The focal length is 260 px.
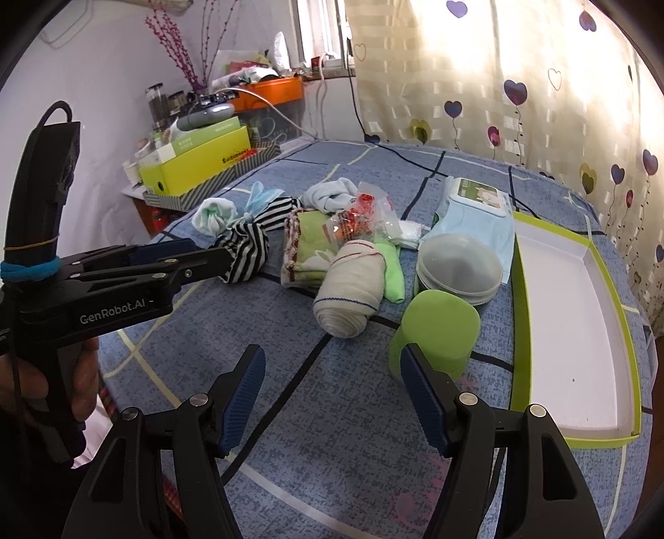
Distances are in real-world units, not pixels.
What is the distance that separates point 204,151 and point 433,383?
620 mm

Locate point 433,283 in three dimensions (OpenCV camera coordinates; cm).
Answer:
(7.0, 0.1, 16.7)

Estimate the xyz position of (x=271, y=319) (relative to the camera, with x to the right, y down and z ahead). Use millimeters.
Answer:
(-54, 34, 226)

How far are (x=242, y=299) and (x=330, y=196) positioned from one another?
0.16 metres

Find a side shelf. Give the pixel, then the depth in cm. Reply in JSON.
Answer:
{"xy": [136, 193], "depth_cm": 65.6}

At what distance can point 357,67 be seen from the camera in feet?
1.52

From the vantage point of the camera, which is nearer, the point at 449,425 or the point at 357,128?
the point at 449,425

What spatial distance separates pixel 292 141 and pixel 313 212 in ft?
1.81

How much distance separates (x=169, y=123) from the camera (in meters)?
0.72

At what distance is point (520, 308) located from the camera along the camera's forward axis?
0.18 meters

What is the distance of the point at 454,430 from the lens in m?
0.06

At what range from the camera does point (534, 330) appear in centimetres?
18.4

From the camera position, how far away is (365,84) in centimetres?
49.1

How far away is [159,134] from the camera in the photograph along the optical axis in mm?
632

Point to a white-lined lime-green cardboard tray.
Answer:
(577, 331)

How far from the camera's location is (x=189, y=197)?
1.405 ft

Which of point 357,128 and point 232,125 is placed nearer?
point 232,125

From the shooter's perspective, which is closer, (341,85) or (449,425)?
(449,425)

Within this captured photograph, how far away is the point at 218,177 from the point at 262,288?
0.36m
